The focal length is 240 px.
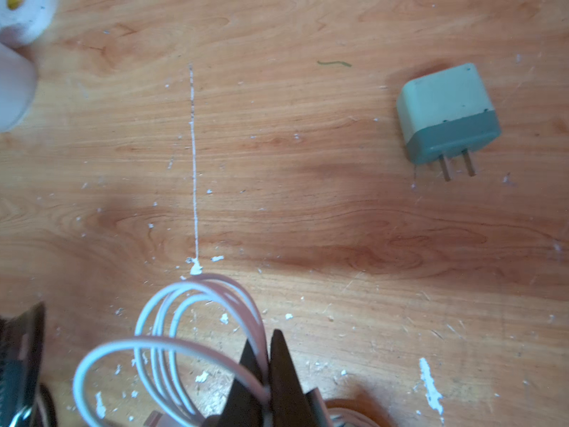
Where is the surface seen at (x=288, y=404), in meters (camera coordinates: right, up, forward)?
(0.001, -0.046, 0.063)

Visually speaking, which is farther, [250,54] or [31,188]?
[31,188]

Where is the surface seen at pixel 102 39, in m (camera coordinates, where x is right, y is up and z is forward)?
(-0.206, 0.183, 0.250)

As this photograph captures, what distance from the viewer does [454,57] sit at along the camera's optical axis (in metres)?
0.17

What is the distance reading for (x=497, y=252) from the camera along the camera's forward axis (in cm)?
15.5

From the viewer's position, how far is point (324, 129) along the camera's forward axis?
0.609 feet

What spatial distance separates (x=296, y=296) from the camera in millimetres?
175

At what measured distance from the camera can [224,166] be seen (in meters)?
0.20

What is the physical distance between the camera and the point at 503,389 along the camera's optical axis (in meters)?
0.15

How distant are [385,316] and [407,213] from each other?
0.215 feet

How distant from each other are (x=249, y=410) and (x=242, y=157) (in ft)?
0.54

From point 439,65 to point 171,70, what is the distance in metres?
0.23

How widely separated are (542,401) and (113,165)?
35.0 cm

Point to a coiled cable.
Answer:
(161, 318)

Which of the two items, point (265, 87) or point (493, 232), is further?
point (265, 87)

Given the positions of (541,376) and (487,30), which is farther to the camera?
(487,30)

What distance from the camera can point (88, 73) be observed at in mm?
248

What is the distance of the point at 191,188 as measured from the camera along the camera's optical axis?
0.668ft
